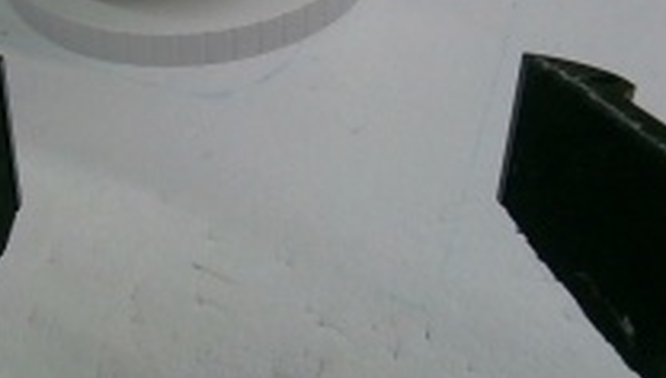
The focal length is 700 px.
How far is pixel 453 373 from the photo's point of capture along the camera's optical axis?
186mm

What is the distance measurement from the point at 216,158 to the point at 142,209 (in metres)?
0.030

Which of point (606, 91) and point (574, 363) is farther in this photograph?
point (574, 363)

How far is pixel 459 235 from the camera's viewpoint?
213mm

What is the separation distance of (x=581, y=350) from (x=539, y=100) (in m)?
0.106

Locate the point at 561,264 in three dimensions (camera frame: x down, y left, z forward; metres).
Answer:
(0.010, -0.031, 0.105)

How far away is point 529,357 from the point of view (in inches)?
7.52

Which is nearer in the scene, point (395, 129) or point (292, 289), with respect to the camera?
point (292, 289)

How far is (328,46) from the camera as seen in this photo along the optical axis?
0.264 meters

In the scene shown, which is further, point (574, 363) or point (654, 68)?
point (654, 68)

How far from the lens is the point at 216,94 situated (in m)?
0.243

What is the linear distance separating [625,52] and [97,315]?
0.207 m

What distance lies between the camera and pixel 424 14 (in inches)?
11.00

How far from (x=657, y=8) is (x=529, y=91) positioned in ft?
0.698

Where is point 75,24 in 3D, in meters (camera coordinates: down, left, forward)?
(-0.062, 0.096, 0.245)

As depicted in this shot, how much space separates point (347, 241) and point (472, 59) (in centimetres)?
9.6

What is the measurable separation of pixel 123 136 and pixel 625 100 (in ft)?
0.553

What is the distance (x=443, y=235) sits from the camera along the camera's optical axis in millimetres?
212

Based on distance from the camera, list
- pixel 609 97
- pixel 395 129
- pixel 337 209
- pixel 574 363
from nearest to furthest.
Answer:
pixel 609 97 < pixel 574 363 < pixel 337 209 < pixel 395 129

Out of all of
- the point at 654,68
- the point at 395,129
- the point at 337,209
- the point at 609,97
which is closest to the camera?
the point at 609,97

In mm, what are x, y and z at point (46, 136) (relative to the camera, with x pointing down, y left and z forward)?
(-18, 97, 224)

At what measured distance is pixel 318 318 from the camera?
19.2 cm

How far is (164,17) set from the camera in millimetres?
248
